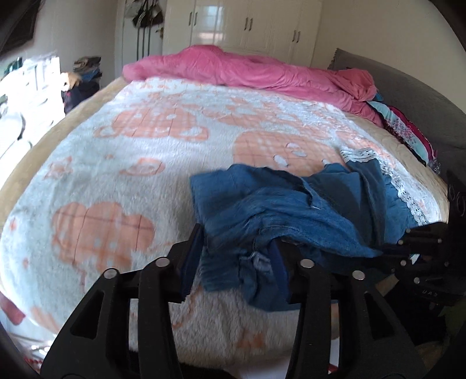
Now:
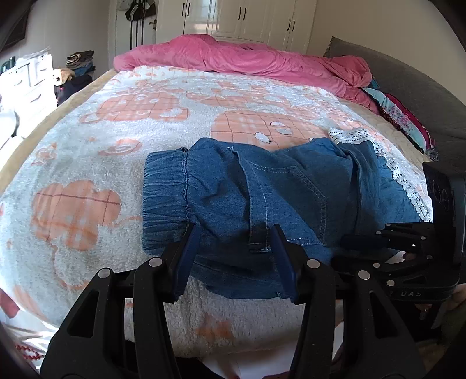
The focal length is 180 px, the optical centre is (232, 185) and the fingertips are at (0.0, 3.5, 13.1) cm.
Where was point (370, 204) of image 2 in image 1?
[379, 223]
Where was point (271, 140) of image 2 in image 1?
[288, 163]
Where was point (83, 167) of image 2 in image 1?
[106, 186]
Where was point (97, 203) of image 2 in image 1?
[127, 228]
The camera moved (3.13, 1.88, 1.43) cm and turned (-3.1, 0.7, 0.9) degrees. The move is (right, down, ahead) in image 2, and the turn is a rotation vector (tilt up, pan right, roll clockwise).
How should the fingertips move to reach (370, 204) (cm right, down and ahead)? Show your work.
Match in image 1: (379, 223)
Lens distortion: too large to triangulate
Estimated depth ≈ 19.9 cm
Right of the camera ≈ 19.7 cm
Down from the camera ≈ 2.6 cm
From the fingertips = (right, down, depth) − fingertips = (19.7, 2.6, 19.9) − (0.0, 3.5, 13.1) = (19.7, -0.9, 6.8) cm
Between the fingers? no
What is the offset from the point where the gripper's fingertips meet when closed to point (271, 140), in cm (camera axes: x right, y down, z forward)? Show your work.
Match in image 1: (288, 163)
Lens distortion: too large to triangulate
Estimated depth ≈ 29.4 cm
Right of the camera ≈ 6.6 cm
Down from the camera ≈ -7.7 cm
From the fingertips = (right, down, depth) − fingertips = (6.6, -7.7, 29.4) − (0.0, 3.5, 13.1) = (6.6, -11.2, 16.3) cm
Between the fingers? no
